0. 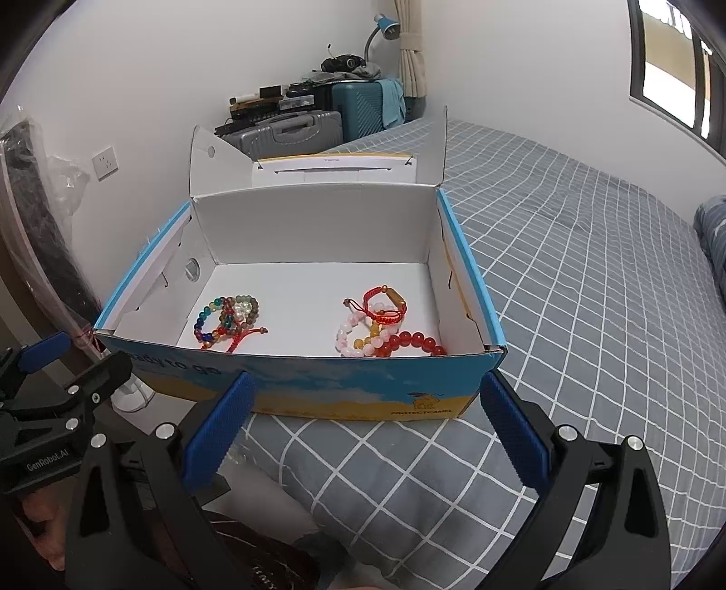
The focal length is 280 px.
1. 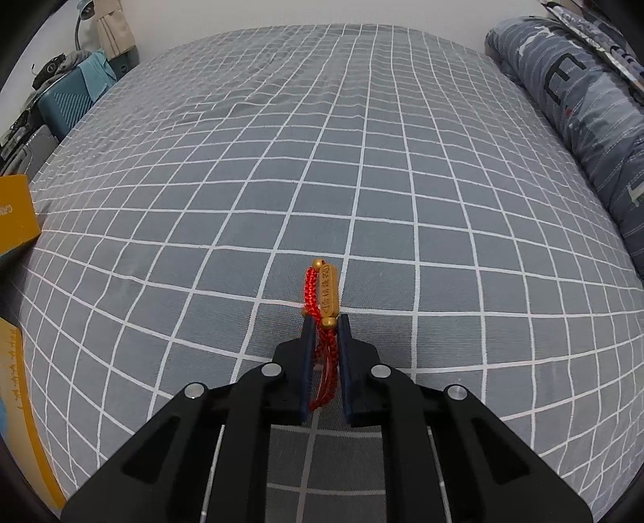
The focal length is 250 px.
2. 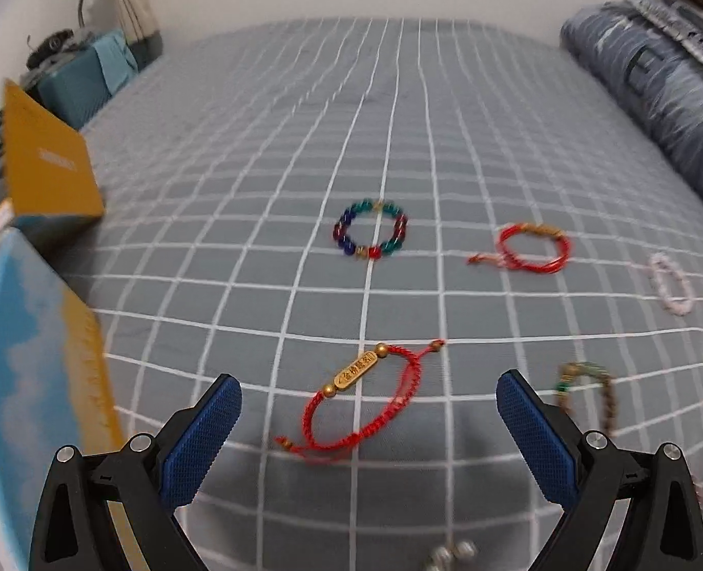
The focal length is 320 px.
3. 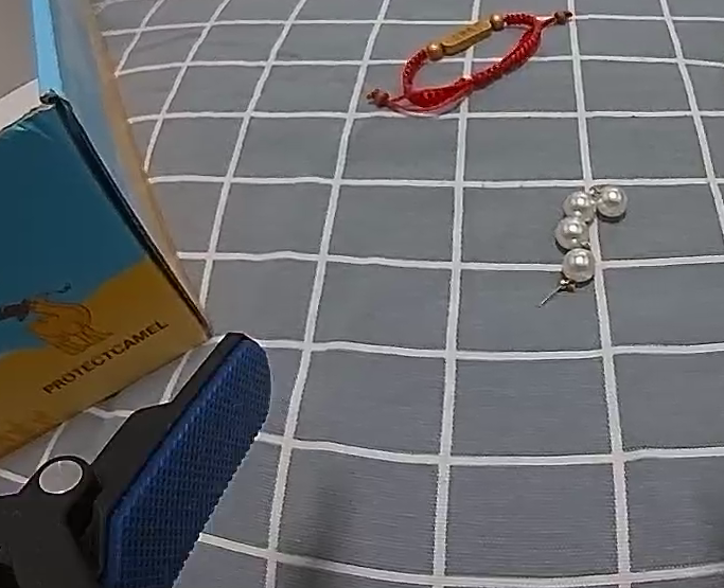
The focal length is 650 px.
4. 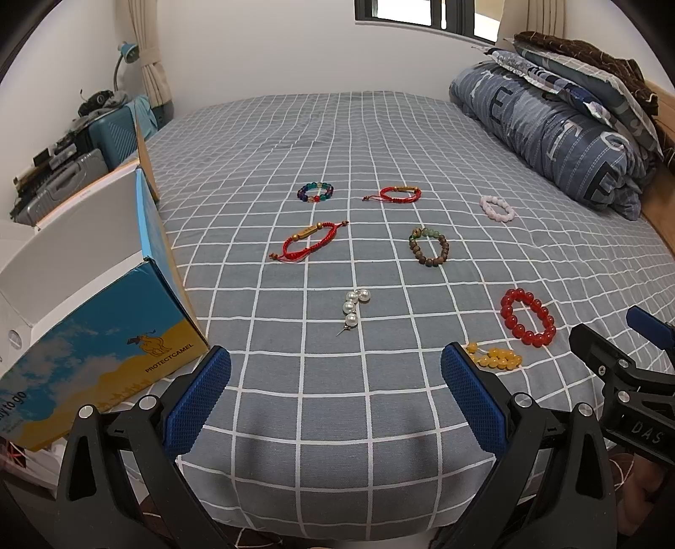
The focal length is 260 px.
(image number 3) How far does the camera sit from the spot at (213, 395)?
The spot at (213, 395) sits 0.102m from the camera.
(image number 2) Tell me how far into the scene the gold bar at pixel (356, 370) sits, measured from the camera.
Along the camera's viewing axis, the gold bar at pixel (356, 370) is 0.172m out.
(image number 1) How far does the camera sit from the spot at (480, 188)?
The spot at (480, 188) is at a depth of 0.215m.
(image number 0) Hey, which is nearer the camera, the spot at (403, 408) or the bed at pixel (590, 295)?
The spot at (403, 408) and the bed at pixel (590, 295) differ in depth, and the closer of them is the spot at (403, 408).
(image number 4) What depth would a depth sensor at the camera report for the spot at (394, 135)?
The range from the camera to the spot at (394, 135) is 0.684m.
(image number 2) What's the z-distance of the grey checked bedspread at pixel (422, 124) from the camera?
Looking through the camera, the grey checked bedspread at pixel (422, 124) is about 0.375m away.
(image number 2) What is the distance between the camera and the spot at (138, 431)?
In camera coordinates, the spot at (138, 431) has a depth of 0.155m.
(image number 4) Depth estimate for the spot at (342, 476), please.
Measured from the camera, the spot at (342, 476) is 0.137m away.
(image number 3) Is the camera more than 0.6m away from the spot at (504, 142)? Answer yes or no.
no
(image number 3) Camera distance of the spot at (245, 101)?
The range from the camera to the spot at (245, 101) is 0.297m.
